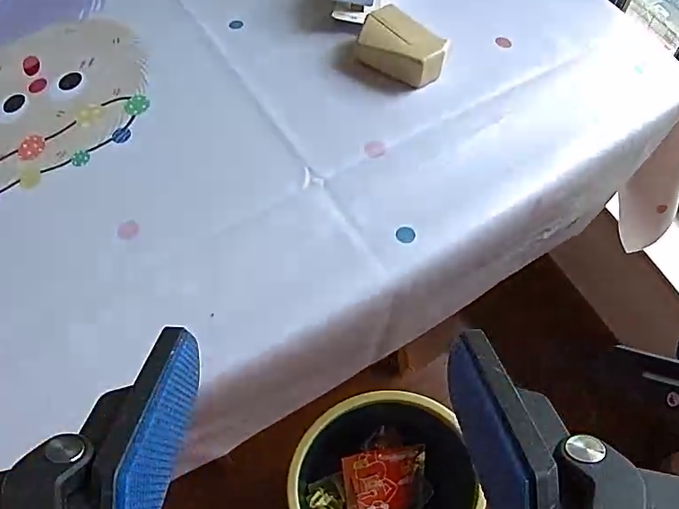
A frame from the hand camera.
- Grasp planning: width of the tan box near (395, 44)? Measure in inches.
= 2.5
